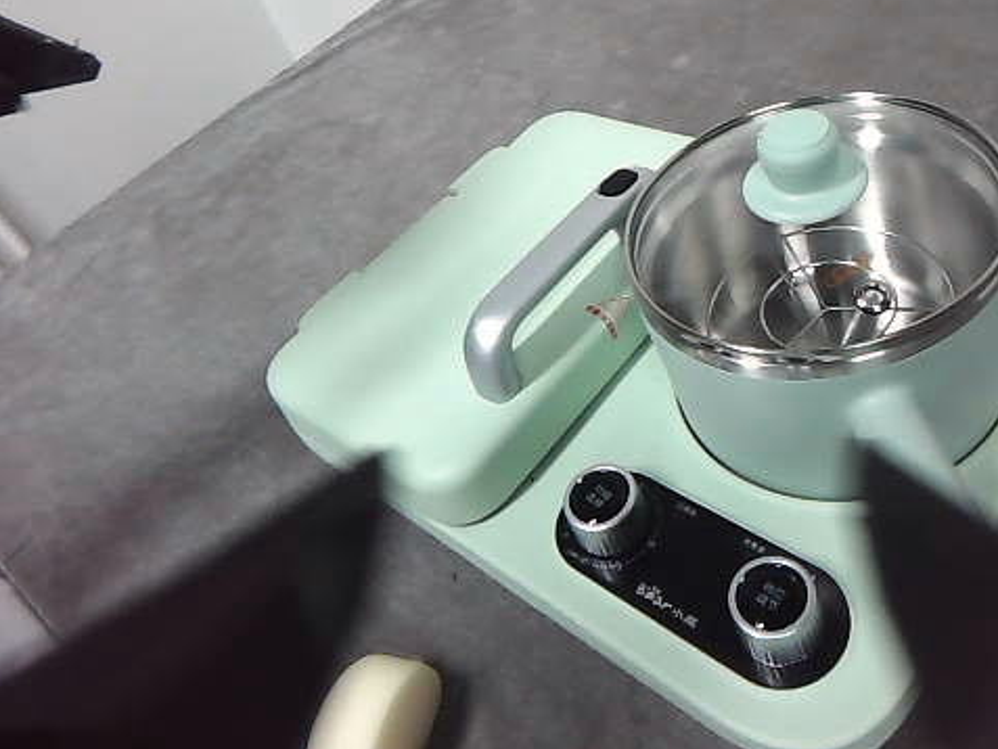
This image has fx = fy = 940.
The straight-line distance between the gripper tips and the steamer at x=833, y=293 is 11.2 inches.
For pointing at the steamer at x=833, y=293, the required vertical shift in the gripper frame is down.
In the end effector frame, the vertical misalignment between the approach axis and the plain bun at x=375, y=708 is 9.8 inches down.
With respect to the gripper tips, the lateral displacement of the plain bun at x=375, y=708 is 4.0 inches left.
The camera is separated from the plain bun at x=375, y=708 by 15.5 inches.
